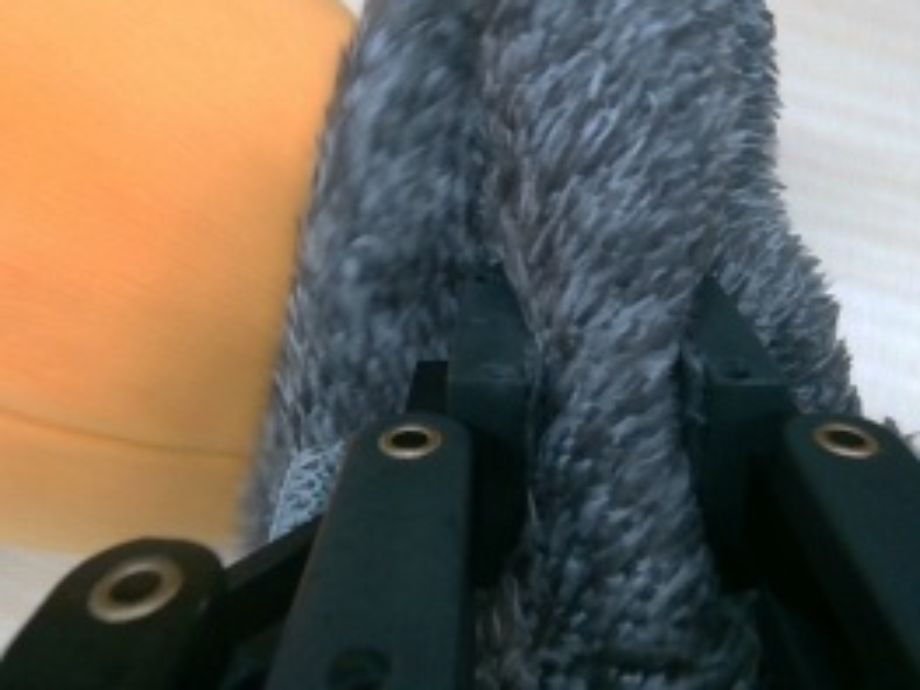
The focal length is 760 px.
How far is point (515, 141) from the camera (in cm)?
8.7
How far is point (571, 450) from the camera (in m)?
0.077
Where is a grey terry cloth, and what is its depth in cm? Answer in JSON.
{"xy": [550, 134], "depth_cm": 8.4}
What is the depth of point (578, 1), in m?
0.087
